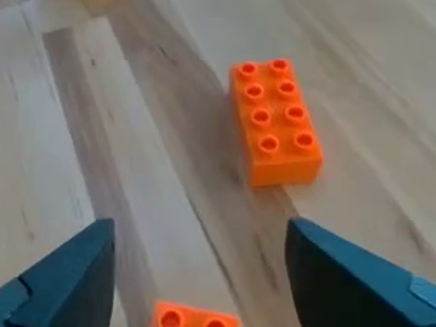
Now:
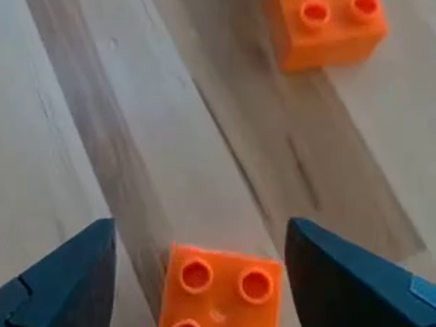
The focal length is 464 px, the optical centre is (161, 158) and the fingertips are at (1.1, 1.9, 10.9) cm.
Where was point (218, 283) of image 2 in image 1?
out of view
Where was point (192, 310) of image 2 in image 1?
out of view
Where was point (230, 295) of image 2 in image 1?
out of view
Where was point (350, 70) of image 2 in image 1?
[303, 188]
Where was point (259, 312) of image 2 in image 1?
out of view
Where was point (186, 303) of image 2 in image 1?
out of view
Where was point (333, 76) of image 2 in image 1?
[290, 192]
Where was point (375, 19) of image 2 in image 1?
[311, 149]
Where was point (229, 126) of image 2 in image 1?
[209, 224]
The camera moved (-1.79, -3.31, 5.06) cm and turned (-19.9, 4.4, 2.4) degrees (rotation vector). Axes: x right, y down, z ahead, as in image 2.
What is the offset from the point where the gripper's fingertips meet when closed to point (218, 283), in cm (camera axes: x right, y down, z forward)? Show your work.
In image 1: out of view, so can't triangulate
Estimated depth ≈ 12.6 cm
Right of the camera = (x - centre x) · depth / focal length = (218 - 161) · 12.6 / 464 = 1.5 cm
Down from the camera = (y - centre y) · depth / focal length = (283 - 158) · 12.6 / 464 = 3.4 cm
Offset = (right, down, depth) - fingertips = (1.5, 3.4, 12.6) - (1.1, 1.9, 10.9) = (0.4, 1.5, 1.7) cm
Is that point where the fingertips would close? no
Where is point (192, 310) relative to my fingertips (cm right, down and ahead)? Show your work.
In image 1: out of view, so can't triangulate
Estimated depth ≈ 12.4 cm
Right of the camera = (x - centre x) · depth / focal length = (192 - 161) · 12.4 / 464 = 0.8 cm
Down from the camera = (y - centre y) · depth / focal length = (310 - 158) · 12.4 / 464 = 4.1 cm
Offset = (right, down, depth) - fingertips = (0.8, 4.1, 12.4) - (1.1, 1.9, 10.9) = (-0.3, 2.2, 1.5) cm
Is that point where the fingertips would close? no
